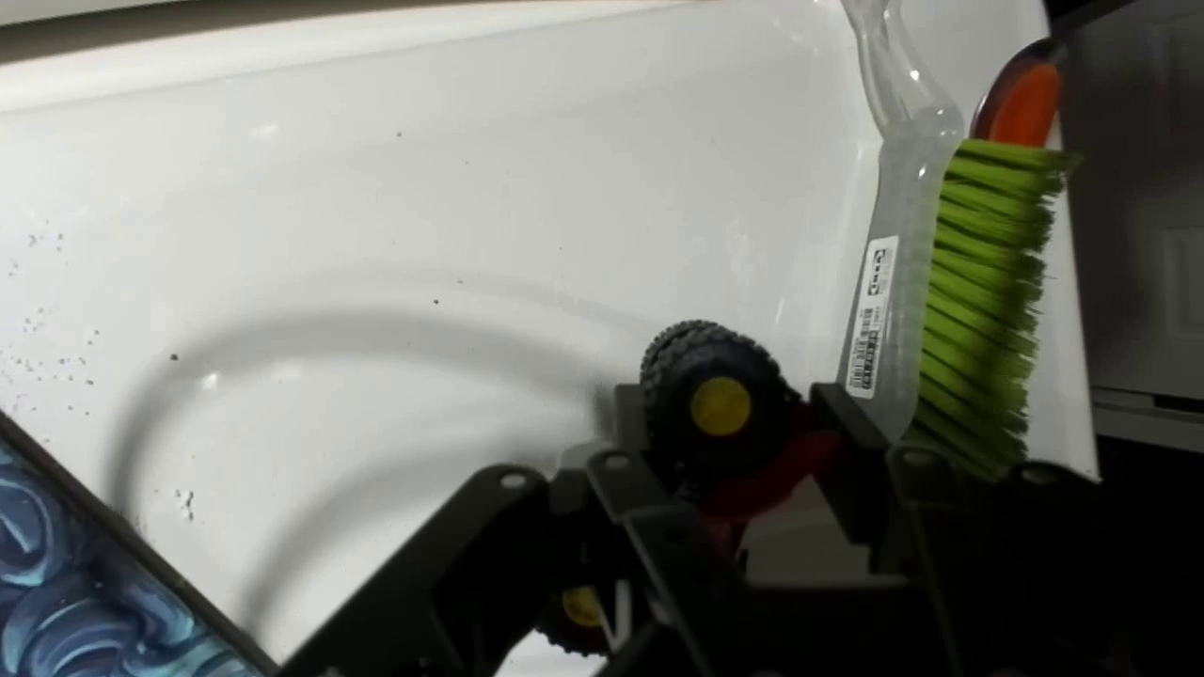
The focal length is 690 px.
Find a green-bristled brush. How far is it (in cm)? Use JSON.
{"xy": [1005, 180], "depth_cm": 24.5}
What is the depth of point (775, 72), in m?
0.248
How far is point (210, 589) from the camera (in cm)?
17.9
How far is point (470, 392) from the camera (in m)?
0.206
